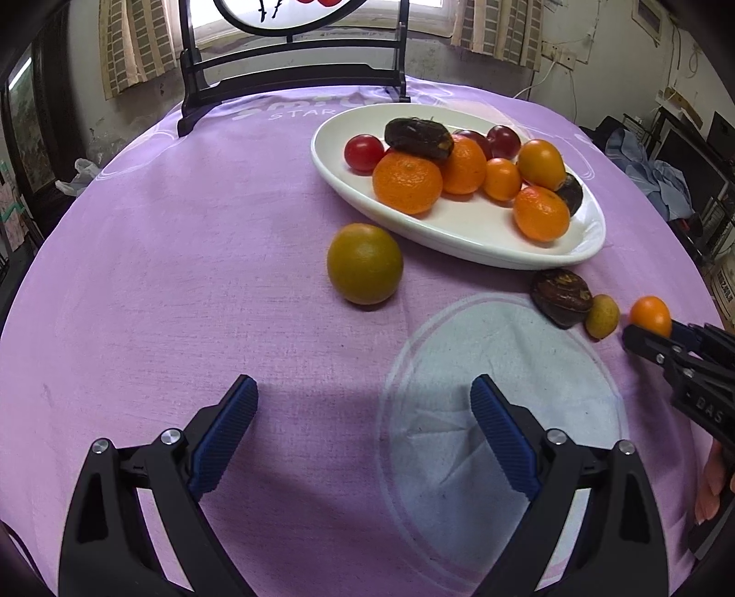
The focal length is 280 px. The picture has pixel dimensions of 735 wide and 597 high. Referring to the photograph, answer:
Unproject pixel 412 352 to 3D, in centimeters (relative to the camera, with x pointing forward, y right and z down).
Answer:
(13.4, 2.4, 2.4)

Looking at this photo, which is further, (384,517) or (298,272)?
(298,272)

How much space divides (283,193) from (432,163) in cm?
11.4

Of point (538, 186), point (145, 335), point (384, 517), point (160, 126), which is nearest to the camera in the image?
point (384, 517)

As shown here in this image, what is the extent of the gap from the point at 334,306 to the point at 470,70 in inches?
45.05

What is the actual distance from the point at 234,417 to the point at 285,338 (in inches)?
2.06

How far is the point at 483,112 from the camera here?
1.122 ft

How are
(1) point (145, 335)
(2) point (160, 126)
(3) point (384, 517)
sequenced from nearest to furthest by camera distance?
(3) point (384, 517)
(1) point (145, 335)
(2) point (160, 126)

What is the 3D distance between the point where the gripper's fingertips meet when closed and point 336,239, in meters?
0.067

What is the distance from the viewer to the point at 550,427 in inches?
4.33

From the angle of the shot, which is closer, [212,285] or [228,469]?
[228,469]

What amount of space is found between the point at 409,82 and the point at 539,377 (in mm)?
555

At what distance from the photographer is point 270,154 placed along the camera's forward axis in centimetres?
23.8

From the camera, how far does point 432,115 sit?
0.265m

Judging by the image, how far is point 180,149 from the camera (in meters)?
0.258

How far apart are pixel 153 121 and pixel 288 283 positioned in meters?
1.266

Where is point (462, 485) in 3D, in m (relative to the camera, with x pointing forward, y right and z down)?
(0.097, 0.042, 0.079)

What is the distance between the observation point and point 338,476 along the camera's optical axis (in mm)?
100

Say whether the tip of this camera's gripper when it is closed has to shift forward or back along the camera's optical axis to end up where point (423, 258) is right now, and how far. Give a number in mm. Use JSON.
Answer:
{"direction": "forward", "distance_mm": 36}

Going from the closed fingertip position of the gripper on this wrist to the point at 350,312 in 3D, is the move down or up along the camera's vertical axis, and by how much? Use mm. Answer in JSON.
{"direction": "up", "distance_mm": 29}

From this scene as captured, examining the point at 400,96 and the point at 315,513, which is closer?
the point at 315,513

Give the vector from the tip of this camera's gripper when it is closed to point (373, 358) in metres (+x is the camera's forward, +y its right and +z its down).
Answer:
(0.001, 0.005, -0.008)

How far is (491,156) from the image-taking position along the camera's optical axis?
0.203 metres

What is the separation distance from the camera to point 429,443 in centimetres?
10.9

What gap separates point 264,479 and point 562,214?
0.229 metres

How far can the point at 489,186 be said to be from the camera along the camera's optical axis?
0.188 m

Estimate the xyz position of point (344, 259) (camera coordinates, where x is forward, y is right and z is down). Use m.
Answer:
(0.128, -0.009, -0.020)
